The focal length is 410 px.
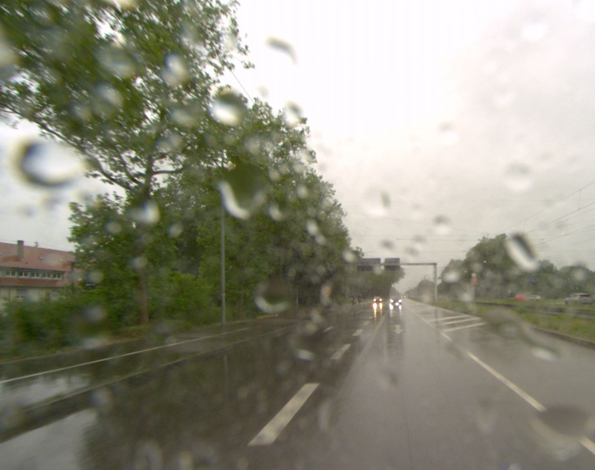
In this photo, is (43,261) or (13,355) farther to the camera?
(43,261)

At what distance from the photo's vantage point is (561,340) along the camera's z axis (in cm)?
1040

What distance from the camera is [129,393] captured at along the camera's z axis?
8.26 metres

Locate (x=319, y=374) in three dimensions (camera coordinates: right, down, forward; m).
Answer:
(0.52, 2.98, 8.57)

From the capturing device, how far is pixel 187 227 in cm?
4037

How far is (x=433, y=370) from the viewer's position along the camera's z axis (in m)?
8.06

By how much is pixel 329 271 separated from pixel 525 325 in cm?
3055

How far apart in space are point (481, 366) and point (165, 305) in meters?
17.3

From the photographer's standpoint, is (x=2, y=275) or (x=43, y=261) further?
(x=43, y=261)

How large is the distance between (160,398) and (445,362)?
594 centimetres

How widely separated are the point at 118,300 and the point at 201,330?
4235mm

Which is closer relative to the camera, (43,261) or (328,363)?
(328,363)

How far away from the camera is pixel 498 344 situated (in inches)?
425

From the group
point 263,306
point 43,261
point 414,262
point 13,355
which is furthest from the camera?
point 43,261

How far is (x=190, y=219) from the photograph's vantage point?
4375cm

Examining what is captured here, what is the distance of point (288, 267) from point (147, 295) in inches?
860

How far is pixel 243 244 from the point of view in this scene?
84.2 feet

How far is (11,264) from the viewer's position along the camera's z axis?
69.7 metres

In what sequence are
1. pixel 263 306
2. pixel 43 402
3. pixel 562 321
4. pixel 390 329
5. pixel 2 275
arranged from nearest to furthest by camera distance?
pixel 43 402, pixel 562 321, pixel 390 329, pixel 263 306, pixel 2 275

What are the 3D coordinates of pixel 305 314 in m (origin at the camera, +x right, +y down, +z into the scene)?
(0.88, 6.45, 33.30)

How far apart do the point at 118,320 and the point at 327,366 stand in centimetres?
1034

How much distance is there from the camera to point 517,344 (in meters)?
10.7

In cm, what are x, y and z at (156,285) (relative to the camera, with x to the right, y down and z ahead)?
(-541, 218, 1823)
